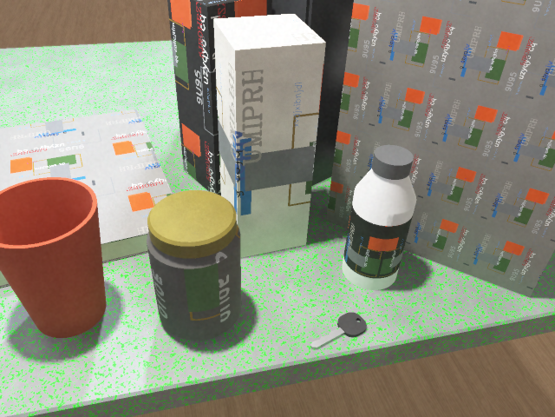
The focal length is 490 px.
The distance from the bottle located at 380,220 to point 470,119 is 4 in.
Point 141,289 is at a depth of 17 in.
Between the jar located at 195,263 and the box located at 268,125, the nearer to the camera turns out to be the jar.
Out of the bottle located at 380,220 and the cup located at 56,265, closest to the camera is the cup.
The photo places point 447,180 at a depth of 16 in.
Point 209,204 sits 14 in from the camera.
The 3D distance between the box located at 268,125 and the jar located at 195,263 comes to 5 in.
